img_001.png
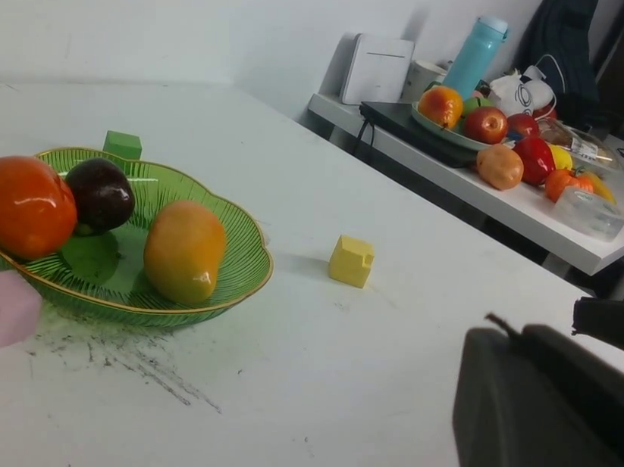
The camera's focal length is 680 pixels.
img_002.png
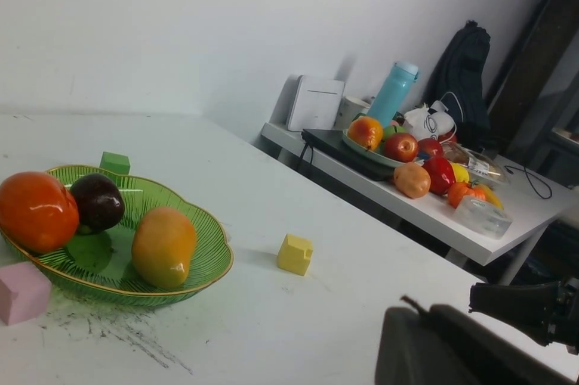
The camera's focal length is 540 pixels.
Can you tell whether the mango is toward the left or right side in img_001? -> left
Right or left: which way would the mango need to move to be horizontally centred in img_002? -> right
